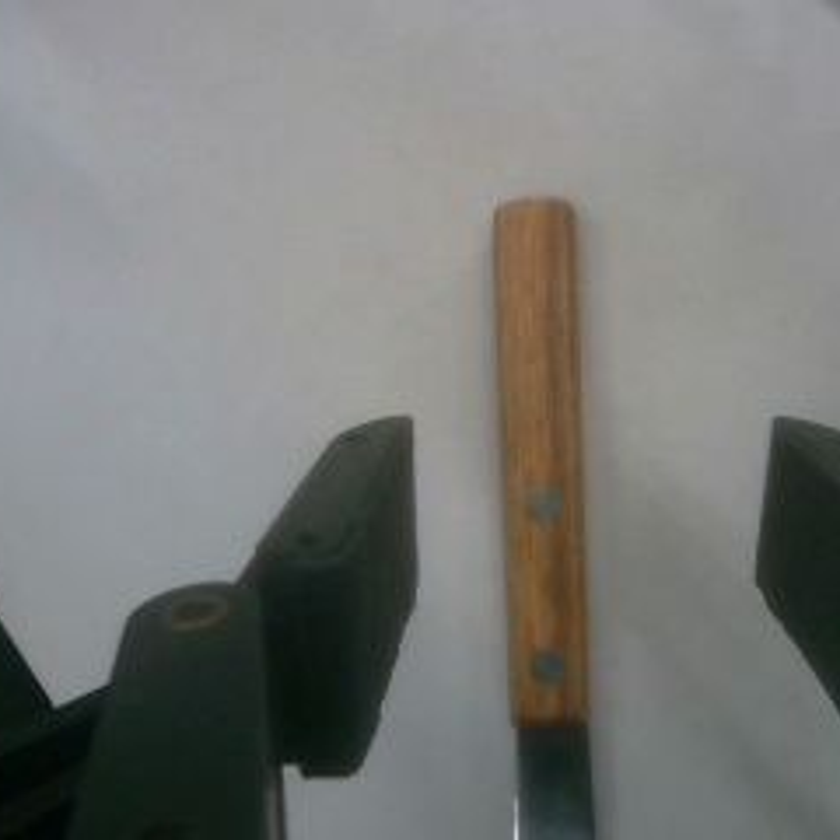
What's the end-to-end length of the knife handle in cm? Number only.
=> 9.7
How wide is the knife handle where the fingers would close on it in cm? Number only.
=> 1.4
